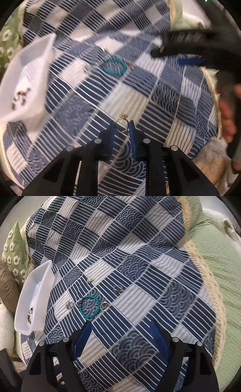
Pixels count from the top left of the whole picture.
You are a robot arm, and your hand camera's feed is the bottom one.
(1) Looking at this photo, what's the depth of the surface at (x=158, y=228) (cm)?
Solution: 23.2 centimeters
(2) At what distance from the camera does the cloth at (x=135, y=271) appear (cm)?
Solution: 24.6 centimeters
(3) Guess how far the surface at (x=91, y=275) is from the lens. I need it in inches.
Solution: 10.6 inches
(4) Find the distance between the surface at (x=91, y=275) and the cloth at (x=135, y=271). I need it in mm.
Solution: 134 millimeters
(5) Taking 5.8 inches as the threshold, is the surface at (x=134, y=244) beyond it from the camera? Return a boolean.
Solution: true
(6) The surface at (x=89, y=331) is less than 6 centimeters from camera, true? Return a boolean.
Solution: false
